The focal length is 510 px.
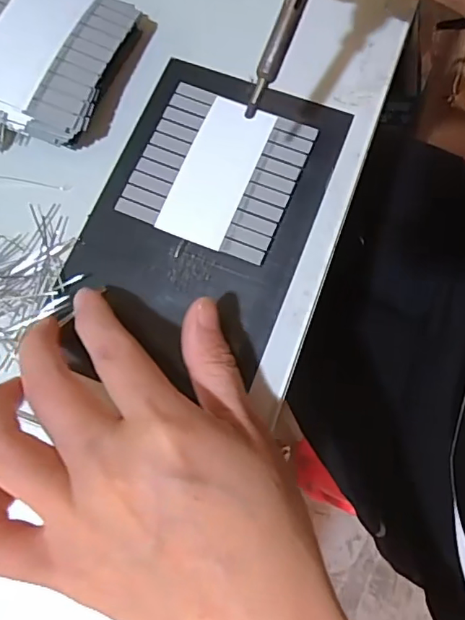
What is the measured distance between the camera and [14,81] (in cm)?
25.4

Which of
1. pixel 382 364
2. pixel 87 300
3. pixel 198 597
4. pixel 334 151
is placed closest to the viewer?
pixel 198 597

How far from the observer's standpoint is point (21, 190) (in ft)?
0.883

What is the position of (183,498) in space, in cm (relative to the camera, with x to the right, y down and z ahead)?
(-1.5, 6.1, 17.4)

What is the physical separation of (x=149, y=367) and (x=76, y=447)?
3.7 centimetres

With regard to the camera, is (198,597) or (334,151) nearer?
(198,597)

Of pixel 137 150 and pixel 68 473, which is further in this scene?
pixel 137 150

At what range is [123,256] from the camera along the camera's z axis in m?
0.254

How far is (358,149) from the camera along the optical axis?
255 mm

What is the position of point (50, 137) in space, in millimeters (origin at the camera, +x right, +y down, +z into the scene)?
(-90, -86, 257)

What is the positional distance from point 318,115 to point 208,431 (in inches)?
6.79

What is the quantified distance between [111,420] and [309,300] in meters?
0.106

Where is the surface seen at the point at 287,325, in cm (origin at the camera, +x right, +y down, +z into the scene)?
(2.7, 0.7, 24.0)

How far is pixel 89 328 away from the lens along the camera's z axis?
21.5cm

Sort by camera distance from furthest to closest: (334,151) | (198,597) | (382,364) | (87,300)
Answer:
1. (382,364)
2. (334,151)
3. (87,300)
4. (198,597)

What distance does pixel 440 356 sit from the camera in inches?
17.04

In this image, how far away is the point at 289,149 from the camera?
0.254m

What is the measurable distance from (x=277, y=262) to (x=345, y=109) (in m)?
0.093

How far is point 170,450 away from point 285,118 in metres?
0.175

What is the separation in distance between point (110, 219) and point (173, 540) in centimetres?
15.3

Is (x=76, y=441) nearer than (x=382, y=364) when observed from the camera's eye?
Yes

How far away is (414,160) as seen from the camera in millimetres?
450

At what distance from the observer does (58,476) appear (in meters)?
0.180
